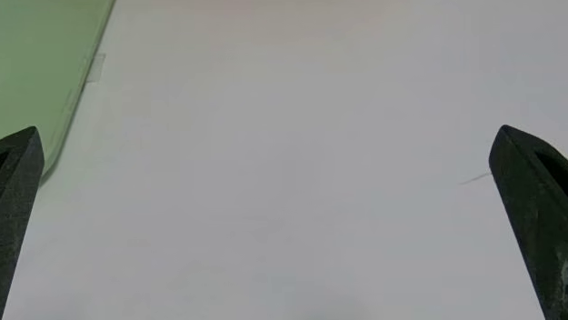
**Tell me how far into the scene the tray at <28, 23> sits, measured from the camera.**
~0.383 m.

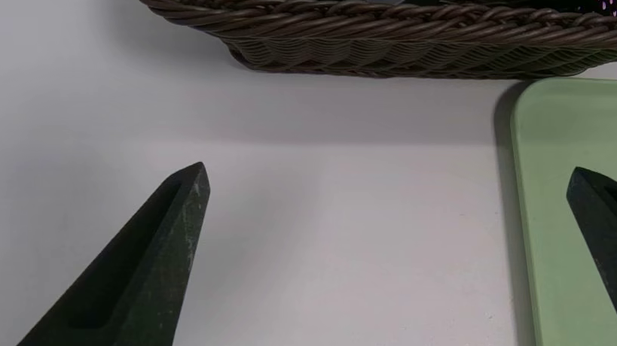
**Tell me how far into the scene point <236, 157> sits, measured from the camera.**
~0.295 m.

